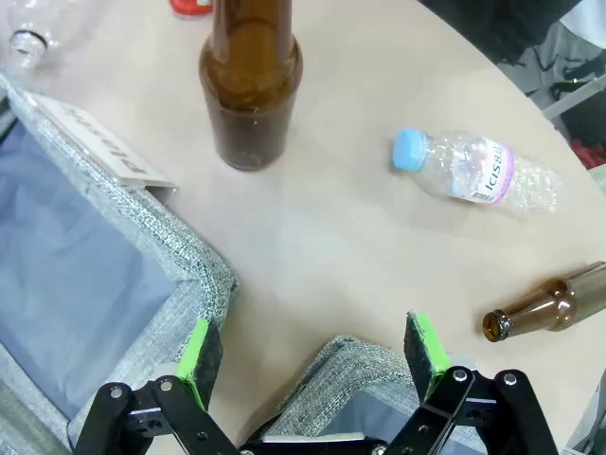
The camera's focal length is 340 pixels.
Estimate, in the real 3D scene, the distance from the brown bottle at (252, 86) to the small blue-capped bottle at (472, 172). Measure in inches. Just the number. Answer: 7.0
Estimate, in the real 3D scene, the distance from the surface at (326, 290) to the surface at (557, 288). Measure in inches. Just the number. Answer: 8.5
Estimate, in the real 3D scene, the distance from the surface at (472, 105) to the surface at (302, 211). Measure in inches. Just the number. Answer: 8.2
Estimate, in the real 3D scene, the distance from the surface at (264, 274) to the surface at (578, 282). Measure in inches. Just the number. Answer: 11.6
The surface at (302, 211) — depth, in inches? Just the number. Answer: 10.3
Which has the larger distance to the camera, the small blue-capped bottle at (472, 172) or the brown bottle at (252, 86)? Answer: small blue-capped bottle
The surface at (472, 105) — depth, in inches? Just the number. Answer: 11.8
